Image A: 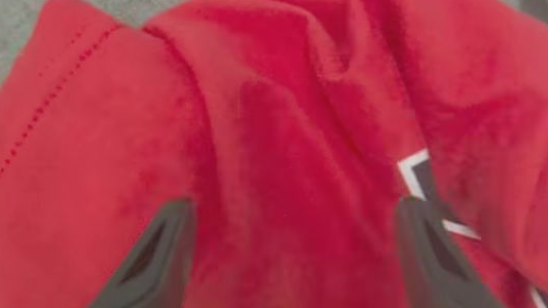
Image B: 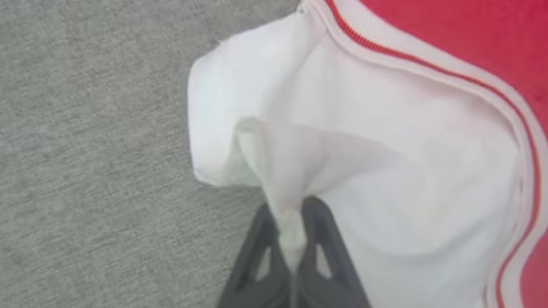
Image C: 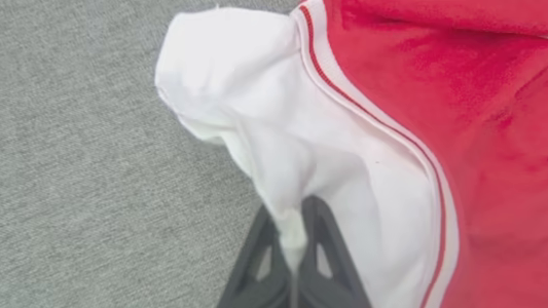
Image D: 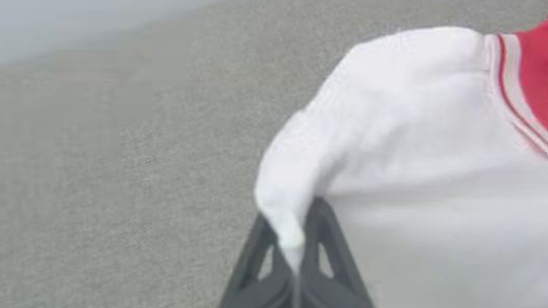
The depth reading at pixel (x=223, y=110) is 14.2 inches.
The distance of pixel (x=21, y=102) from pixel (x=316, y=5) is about 10.0 inches.
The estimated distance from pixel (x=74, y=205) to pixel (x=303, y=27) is 8.5 inches.
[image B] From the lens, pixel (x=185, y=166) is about 6.7 inches away.
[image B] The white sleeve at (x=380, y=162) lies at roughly 5.9 inches from the camera.
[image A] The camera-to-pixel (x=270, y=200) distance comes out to 5.0 inches.
